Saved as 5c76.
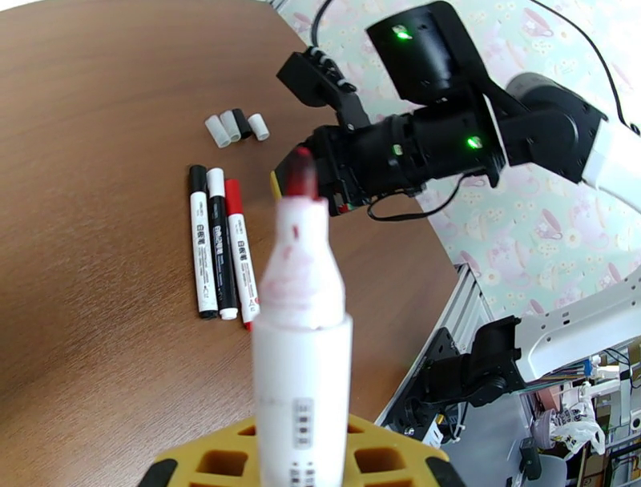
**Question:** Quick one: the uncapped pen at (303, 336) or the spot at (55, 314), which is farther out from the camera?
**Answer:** Between the spot at (55, 314) and the uncapped pen at (303, 336), the more distant from the lens is the spot at (55, 314).

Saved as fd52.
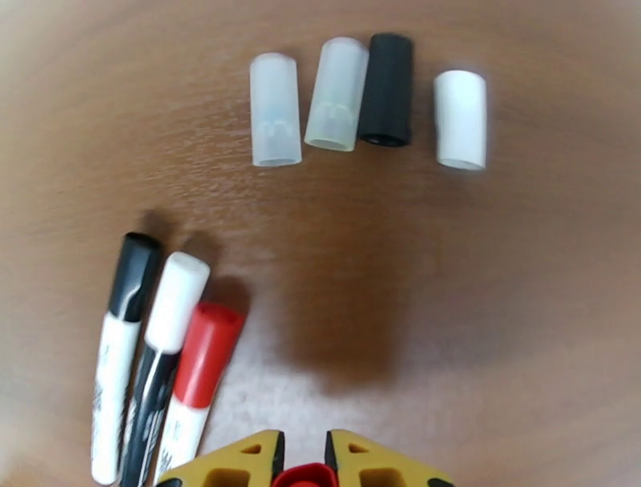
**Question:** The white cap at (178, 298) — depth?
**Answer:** From where the picture was taken, the white cap at (178, 298) is about 4.2 inches away.

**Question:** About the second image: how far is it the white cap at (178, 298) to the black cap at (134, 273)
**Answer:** Measured point to point, the white cap at (178, 298) and the black cap at (134, 273) are 0.8 inches apart.

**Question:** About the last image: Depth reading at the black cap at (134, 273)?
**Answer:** In camera coordinates, the black cap at (134, 273) has a depth of 4.2 inches.

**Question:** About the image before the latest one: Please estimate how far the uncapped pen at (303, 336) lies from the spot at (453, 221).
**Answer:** Going straight from the uncapped pen at (303, 336) to the spot at (453, 221) covers 25.8 inches.

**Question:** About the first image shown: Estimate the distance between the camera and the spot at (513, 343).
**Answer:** Looking through the camera, the spot at (513, 343) is about 12.2 inches away.

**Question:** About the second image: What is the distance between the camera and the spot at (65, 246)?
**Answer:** The spot at (65, 246) appears at a camera distance of 4.8 inches.

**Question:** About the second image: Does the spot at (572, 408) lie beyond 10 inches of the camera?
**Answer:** no

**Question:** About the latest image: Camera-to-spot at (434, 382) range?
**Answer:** The depth of the spot at (434, 382) is 4.6 inches.

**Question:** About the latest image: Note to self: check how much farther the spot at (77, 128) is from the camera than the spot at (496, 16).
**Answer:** The distance from the camera to the spot at (77, 128) exceeds that to the spot at (496, 16) by 0.9 inches.

